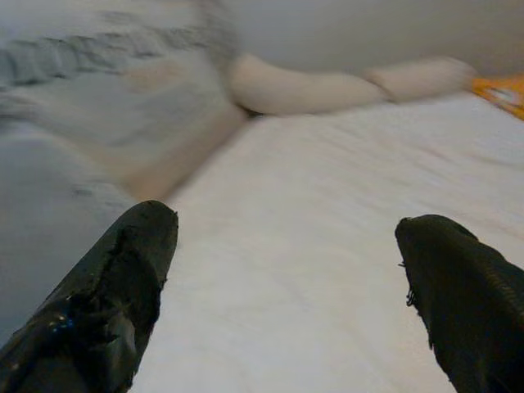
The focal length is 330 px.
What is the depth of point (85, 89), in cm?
51.3
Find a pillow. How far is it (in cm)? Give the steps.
Pixel: (431, 77)
Edge pixels: (379, 87), (473, 68)
Size in pixels = √((473 - 379)² + (87 - 68)²) = 96 px
Physical size ≈ 28.3 cm
Depth = focal length × physical size / size in pixels = 330 × 28.3 / 96 = 97.3 cm
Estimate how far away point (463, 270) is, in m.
0.071
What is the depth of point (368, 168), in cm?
63.0
